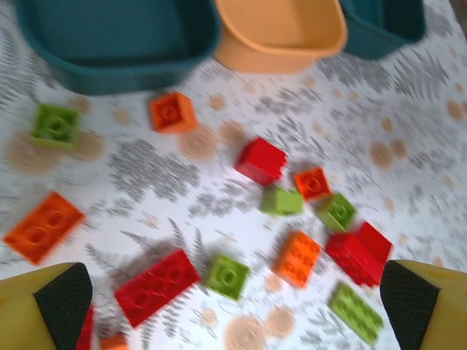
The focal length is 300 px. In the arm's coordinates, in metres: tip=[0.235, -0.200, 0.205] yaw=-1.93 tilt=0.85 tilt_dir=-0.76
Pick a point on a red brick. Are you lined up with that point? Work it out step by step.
Red brick: at (158, 286)
Where the gripper would land if it went straight down: (149, 269)
Offset right in the image ≈ 0.008 m
Offset up in the image ≈ -0.014 m
Image right, in the arm's axes = (cos(yaw), sin(yaw)) = (cos(-1.93), sin(-1.93)) = (-0.352, -0.936)
Image up, in the arm's axes = (-sin(yaw), cos(yaw)) = (0.936, -0.352)
Move = offset right · image right + offset up · image up = 0.008 · (-0.352, -0.936) + (-0.014) · (0.936, -0.352) = (-0.016, -0.003) m
Goal = tip + move = (0.235, -0.200) + (-0.016, -0.003) = (0.219, -0.203) m
Distance to move = √((-0.016)² + (-0.003)²) = 0.016 m
Lined up (within 0.02 m)? 0.016 < 0.02, so yes
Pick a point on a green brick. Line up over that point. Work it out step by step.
Green brick: at (226, 276)
Where the gripper would land if it went straight down: (149, 269)
Offset right in the image ≈ 0.069 m
Offset up in the image ≈ -0.007 m
Image right, in the arm's axes = (cos(yaw), sin(yaw)) = (cos(-1.93), sin(-1.93)) = (-0.352, -0.936)
Image up, in the arm's axes = (-sin(yaw), cos(yaw)) = (0.936, -0.352)
Move = offset right · image right + offset up · image up = 0.069 · (-0.352, -0.936) + (-0.007) · (0.936, -0.352) = (-0.031, -0.062) m
Goal = tip + move = (0.235, -0.200) + (-0.031, -0.062) = (0.204, -0.262) m
Distance to move = √((-0.031)² + (-0.062)²) = 0.069 m
Lined up before the move (within 0.02 m)? 0.069 ≥ 0.02, so no
